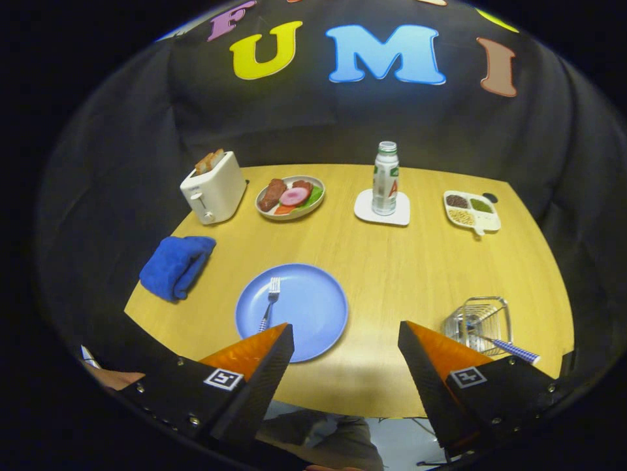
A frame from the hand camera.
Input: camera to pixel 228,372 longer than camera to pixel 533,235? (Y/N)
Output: N
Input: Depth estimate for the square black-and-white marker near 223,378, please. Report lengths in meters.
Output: roughly 0.064 m
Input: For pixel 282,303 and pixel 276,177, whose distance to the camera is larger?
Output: pixel 276,177
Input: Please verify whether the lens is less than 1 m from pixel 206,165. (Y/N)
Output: Y
